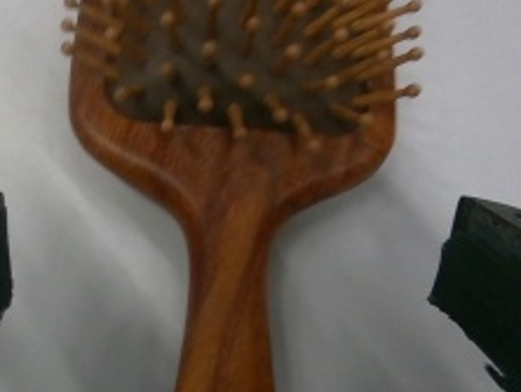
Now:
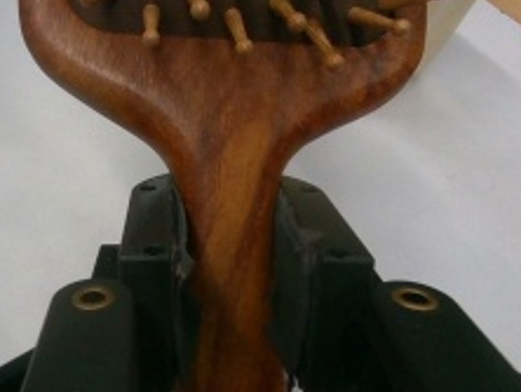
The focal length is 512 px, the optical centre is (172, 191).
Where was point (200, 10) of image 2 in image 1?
moved
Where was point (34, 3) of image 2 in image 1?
moved
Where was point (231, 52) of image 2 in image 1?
moved
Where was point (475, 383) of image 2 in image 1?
on the gripper
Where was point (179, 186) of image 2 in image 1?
on the gripper
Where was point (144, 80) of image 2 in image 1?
moved
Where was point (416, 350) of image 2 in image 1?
on the gripper
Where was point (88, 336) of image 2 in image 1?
on the gripper
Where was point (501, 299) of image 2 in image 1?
out of view
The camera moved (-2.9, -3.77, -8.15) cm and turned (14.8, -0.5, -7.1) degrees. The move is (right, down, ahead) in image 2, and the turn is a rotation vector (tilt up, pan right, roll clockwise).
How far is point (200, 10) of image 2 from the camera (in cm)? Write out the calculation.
Same point in image 1: it moved, so can't triangulate
Depth ~ 8.3 cm
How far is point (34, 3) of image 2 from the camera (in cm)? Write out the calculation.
Same point in image 1: it moved, so can't triangulate
Depth ~ 8.4 cm
